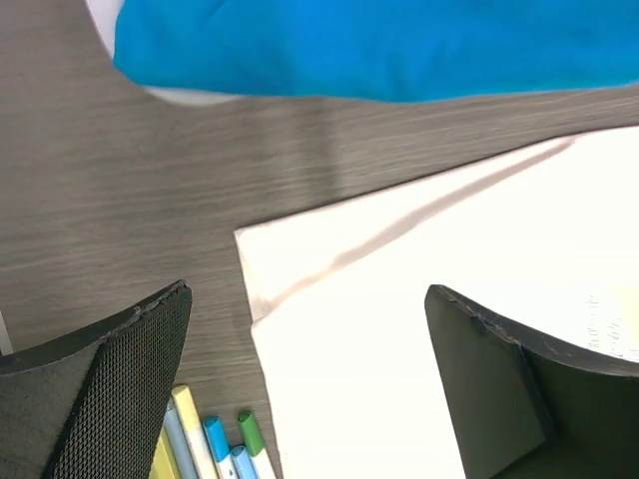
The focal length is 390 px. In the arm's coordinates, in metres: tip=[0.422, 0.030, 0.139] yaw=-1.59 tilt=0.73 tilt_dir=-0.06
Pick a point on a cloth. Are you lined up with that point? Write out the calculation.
Cloth: pixel (404, 50)
Where the gripper would land, going straight down: (306, 242)
Error right in the image: about 0.032 m
Error up in the image: about 0.086 m
Image right, in the arm's axes = (cos(yaw), sin(yaw)) = (cos(-1.59), sin(-1.59)) = (-0.019, -1.000)
Image up, in the arm's axes = (-sin(yaw), cos(yaw)) = (1.000, -0.019)
Move = error right * image right + error up * image up = 0.032 * (-0.019, -1.000) + 0.086 * (1.000, -0.019) = (0.085, -0.034) m
Goal = tip + move = (0.422, 0.030) + (0.085, -0.034) = (0.507, -0.004) m
Distance to move = sqrt(0.085^2 + (-0.034)^2) = 0.092 m
Lined up (within 0.02 m)? 0.092 >= 0.02, so no
